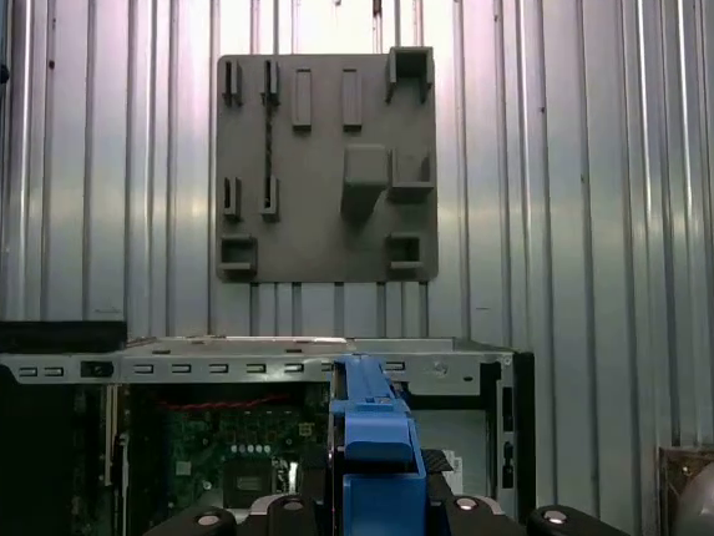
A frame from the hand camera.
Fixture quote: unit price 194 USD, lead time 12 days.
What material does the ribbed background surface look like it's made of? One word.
Metal

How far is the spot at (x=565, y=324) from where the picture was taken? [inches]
18.7

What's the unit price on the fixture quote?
The unit price is 194 USD.

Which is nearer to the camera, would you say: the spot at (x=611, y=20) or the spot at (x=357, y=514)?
spot at (x=357, y=514)

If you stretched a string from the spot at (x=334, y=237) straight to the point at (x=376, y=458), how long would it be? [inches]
13.8

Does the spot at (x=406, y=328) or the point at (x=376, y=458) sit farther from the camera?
spot at (x=406, y=328)

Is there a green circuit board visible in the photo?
Yes, a green circuit board is visible at the lower left.

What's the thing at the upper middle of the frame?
A grey square panel with raised brackets

